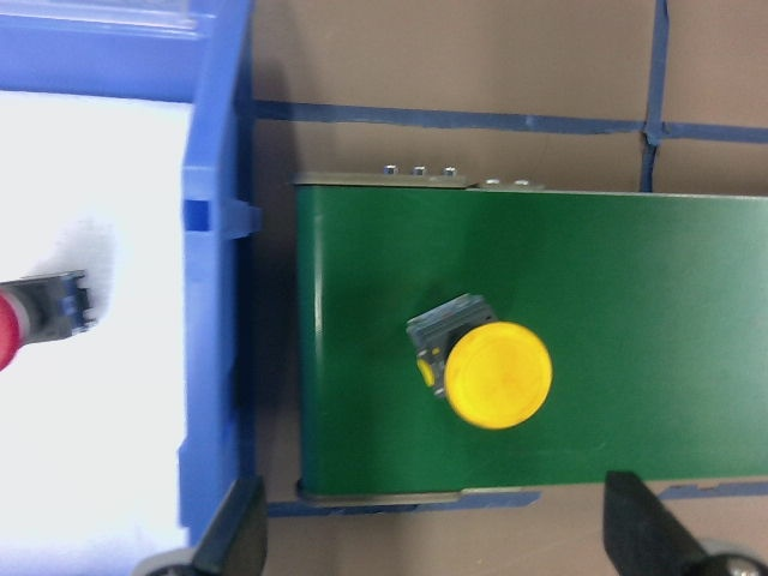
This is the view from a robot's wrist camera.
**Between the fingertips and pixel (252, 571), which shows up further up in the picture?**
the fingertips

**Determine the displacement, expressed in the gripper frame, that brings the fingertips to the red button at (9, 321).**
left by 17.0 cm; up by 3.7 cm; forward by 7.4 cm

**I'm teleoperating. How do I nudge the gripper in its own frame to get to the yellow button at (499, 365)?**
right by 3.1 cm; up by 2.2 cm; forward by 5.8 cm

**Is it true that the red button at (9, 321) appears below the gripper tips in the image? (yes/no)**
no

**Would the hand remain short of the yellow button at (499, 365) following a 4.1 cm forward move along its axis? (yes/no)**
yes

